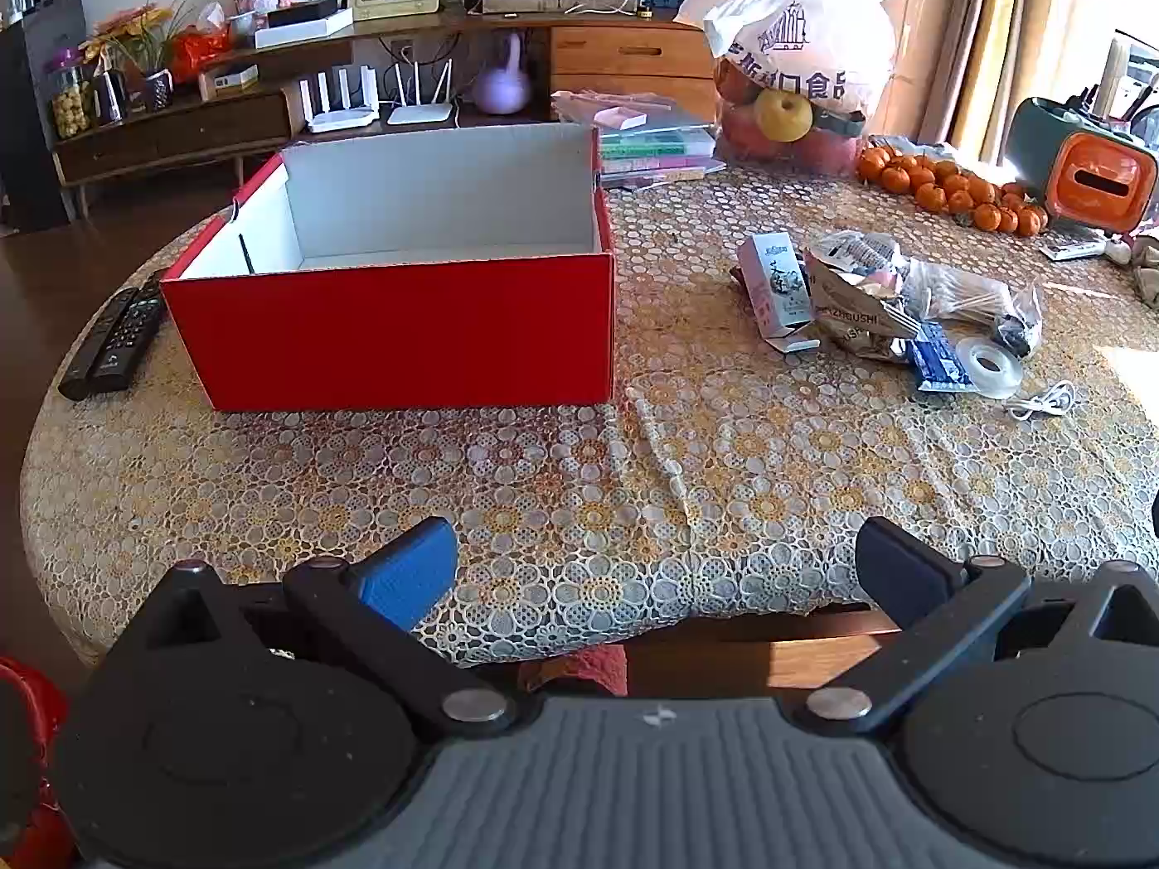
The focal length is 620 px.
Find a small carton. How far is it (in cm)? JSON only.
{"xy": [776, 291], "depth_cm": 42.7}
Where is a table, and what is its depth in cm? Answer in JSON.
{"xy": [498, 485], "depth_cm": 33.3}
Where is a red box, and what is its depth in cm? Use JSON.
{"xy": [399, 320], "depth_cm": 32.1}
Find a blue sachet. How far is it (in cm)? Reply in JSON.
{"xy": [938, 365], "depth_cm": 41.5}
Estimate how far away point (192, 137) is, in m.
1.525
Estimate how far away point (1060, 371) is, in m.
0.450
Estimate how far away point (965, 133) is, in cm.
151.3
